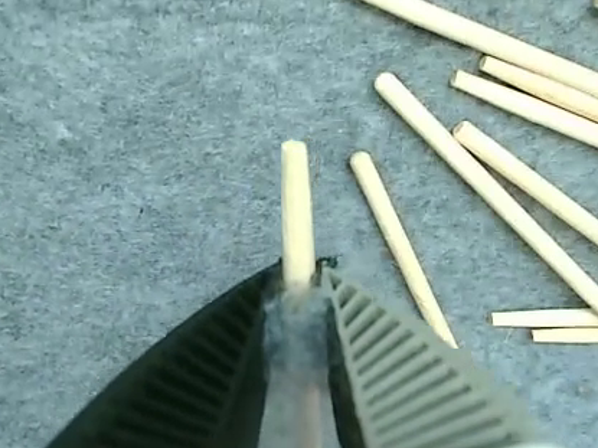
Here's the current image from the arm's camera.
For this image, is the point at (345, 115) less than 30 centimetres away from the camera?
yes
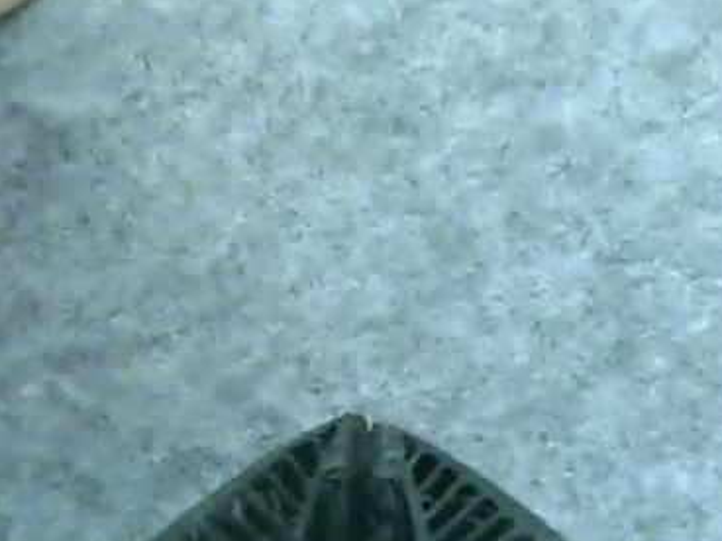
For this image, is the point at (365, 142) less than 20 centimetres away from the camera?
yes
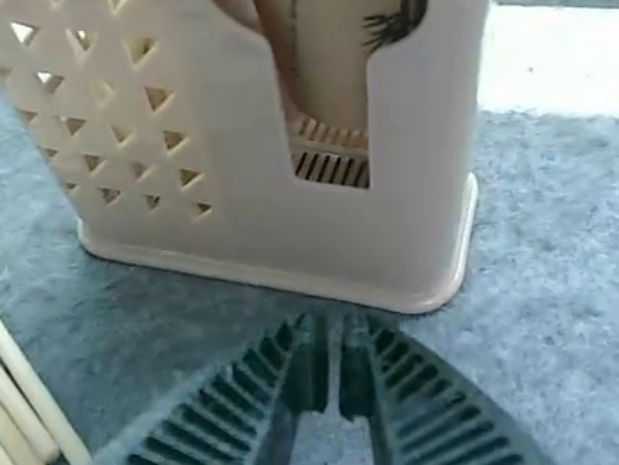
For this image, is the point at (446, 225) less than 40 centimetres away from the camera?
yes
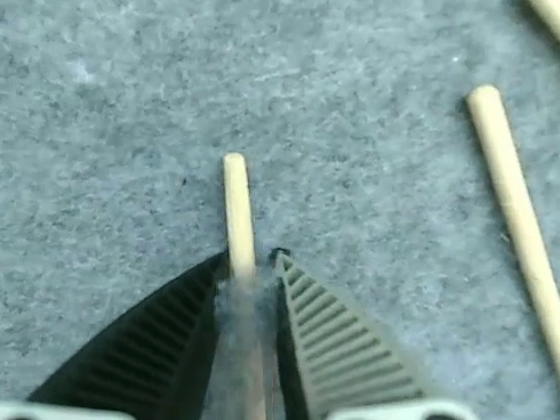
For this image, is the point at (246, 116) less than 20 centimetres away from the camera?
yes
